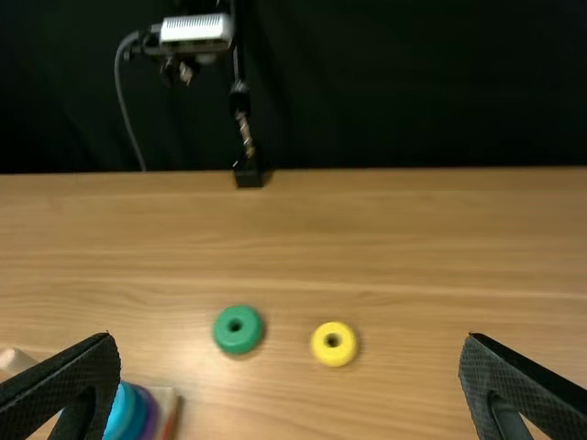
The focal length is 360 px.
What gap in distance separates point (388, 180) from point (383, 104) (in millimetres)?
144

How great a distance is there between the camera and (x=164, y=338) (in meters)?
0.43

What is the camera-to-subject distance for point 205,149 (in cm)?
75.9

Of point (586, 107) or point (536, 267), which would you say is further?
point (586, 107)

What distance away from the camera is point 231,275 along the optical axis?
487mm

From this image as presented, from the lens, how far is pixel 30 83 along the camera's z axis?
69.7cm

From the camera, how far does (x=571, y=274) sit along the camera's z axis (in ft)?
1.38

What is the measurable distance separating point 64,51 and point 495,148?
0.79 metres

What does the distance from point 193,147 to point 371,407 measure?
0.61 m

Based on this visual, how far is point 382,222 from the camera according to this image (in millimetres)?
517

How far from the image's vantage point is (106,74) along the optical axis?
649mm

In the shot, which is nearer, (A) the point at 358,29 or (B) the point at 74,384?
(B) the point at 74,384

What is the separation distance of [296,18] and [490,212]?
41.5 centimetres

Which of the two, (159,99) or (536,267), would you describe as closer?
(536,267)

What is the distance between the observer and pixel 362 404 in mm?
354

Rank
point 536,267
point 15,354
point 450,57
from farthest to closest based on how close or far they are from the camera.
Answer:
point 450,57
point 536,267
point 15,354

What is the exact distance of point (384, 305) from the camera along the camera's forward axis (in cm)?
42.6

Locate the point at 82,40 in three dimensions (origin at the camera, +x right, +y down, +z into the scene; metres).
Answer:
(-0.358, -0.316, 0.613)

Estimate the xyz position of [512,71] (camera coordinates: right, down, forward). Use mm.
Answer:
(341, -229, 534)

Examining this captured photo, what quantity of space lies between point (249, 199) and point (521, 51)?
1.517 feet

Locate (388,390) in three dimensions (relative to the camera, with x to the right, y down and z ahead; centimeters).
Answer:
(10.3, 17.3, 36.0)

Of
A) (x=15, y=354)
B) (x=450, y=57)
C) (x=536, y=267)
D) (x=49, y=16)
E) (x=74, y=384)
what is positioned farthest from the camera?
(x=49, y=16)

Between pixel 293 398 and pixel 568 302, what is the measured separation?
325 millimetres
